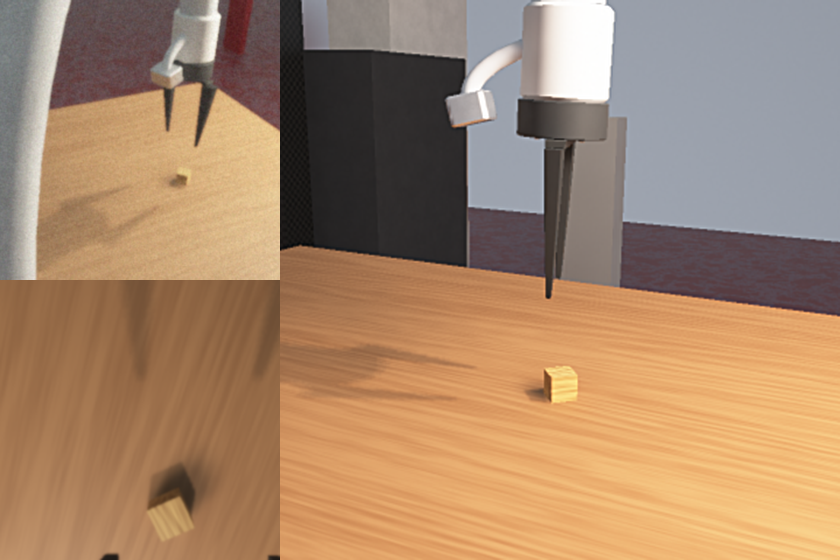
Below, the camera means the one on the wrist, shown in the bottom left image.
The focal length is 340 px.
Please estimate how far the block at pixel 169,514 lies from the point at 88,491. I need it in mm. 62
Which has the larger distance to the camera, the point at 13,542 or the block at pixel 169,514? point at 13,542
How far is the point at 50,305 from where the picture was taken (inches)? 9.0
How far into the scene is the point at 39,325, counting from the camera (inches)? 9.1
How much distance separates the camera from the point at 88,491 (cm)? 23.3
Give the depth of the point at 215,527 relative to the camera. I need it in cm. 22.7
